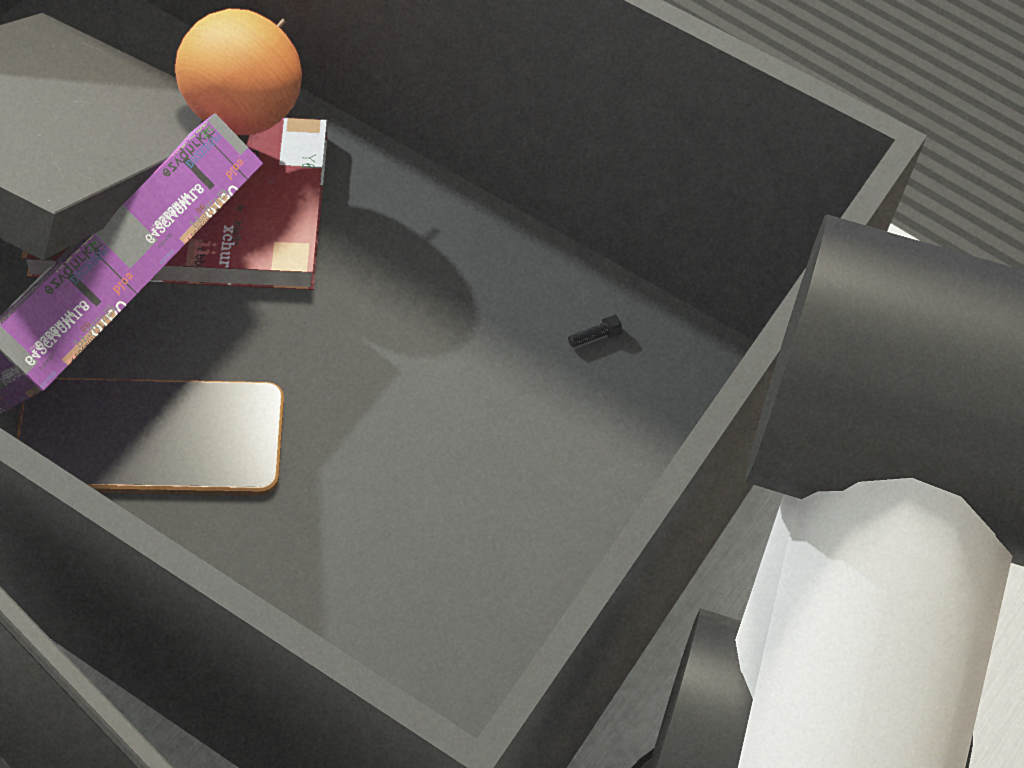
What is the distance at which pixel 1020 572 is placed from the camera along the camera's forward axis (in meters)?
0.98

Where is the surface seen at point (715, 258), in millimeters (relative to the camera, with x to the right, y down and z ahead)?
(120, -74, 1012)

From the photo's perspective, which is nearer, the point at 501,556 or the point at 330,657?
the point at 330,657

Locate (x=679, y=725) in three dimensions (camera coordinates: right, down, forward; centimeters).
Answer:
(6.7, 13.7, 69.0)

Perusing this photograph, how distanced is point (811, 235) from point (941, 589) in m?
0.36

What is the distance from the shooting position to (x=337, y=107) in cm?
112.6

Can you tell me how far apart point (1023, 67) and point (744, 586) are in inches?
56.30

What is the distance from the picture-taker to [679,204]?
994mm

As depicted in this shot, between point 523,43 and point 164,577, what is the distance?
1.306 feet

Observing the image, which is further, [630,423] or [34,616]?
[630,423]

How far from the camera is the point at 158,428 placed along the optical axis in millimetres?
984

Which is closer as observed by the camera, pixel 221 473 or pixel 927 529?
pixel 927 529

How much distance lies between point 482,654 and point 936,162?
135.3 cm

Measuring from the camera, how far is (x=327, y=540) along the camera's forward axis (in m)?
0.96

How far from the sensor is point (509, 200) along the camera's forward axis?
1.09 meters

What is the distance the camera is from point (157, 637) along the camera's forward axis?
79.8 cm

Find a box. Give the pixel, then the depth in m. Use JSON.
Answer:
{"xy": [77, 132], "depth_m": 0.956}

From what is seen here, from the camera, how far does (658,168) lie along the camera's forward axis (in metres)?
0.98
